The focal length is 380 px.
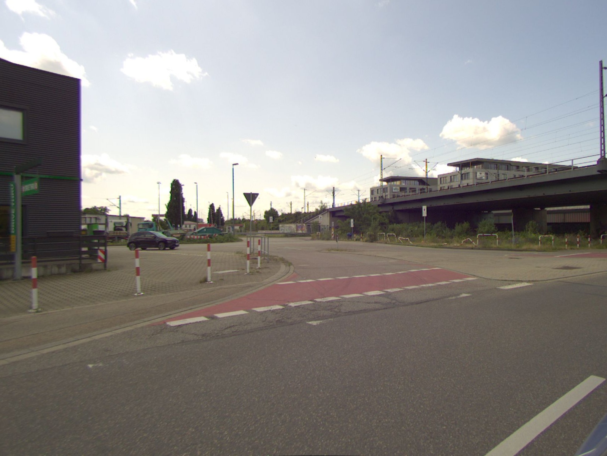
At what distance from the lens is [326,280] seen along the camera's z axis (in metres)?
10.4

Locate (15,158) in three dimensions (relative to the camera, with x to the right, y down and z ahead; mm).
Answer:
(-10582, -2479, 14337)

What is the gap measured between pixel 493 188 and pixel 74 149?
45265 millimetres

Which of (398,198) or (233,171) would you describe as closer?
(233,171)

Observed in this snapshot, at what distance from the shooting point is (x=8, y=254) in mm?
11839

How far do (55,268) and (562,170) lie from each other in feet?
131

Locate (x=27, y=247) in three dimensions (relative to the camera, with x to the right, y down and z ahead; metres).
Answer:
(-8.59, 0.60, 12.15)

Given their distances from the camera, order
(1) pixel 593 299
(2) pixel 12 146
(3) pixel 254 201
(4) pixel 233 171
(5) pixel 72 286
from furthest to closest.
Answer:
(4) pixel 233 171 → (3) pixel 254 201 → (2) pixel 12 146 → (5) pixel 72 286 → (1) pixel 593 299

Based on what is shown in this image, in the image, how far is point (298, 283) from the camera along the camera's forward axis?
31.8 ft

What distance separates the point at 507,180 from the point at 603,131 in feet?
38.0

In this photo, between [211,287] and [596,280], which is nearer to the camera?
[211,287]

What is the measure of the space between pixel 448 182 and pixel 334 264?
41800 millimetres

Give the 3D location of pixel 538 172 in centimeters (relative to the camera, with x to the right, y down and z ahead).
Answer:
(2474, -558, 3842)

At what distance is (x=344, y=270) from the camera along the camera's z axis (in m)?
13.2

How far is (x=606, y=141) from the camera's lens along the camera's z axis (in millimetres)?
30197

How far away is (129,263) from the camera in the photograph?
642 inches

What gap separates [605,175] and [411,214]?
134ft

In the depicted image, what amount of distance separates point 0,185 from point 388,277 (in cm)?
1401

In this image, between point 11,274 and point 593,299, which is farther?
point 11,274

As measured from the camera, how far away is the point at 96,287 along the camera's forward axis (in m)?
10.3

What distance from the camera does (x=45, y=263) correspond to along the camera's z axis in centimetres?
1333

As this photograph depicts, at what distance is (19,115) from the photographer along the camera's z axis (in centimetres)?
1449

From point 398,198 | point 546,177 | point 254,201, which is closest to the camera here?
point 254,201
